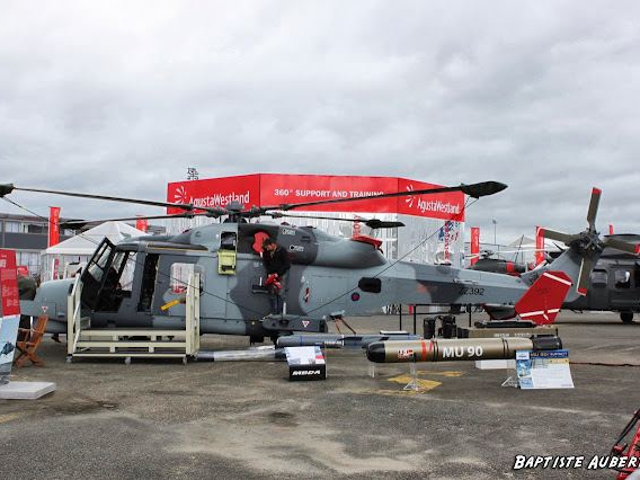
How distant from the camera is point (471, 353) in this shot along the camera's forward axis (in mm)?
8453

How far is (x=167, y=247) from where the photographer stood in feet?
38.8

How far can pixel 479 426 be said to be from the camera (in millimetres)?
6399

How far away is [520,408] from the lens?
736 cm

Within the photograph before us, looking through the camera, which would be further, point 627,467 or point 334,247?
point 334,247

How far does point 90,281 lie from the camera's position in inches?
459

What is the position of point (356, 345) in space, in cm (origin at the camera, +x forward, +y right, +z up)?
(1106, 75, -217)

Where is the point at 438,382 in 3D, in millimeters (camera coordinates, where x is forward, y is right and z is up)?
(9286, 2054, -2463)

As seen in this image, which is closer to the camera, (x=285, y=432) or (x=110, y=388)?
(x=285, y=432)

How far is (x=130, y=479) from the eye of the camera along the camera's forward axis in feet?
15.0

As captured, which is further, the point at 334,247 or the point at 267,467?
the point at 334,247

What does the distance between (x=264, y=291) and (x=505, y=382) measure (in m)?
5.36

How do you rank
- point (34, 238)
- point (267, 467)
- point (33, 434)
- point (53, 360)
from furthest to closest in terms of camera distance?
point (34, 238)
point (53, 360)
point (33, 434)
point (267, 467)

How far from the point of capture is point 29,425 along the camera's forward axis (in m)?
6.20

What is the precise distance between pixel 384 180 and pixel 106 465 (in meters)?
23.5

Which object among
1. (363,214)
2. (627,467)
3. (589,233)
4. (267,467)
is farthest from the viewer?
(363,214)

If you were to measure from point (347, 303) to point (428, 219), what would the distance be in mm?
17398

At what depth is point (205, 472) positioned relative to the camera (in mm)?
4748

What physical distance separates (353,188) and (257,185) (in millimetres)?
4881

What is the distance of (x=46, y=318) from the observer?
10.8m

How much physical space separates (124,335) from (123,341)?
21cm

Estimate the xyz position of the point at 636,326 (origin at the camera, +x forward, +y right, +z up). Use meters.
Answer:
(24.29, 14.25, -3.89)

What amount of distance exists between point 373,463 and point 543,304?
24.1ft
